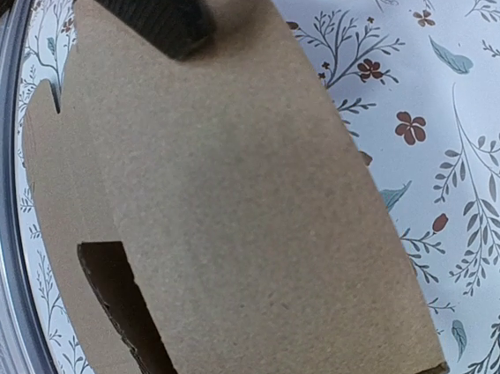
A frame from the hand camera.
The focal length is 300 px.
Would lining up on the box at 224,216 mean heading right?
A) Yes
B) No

B

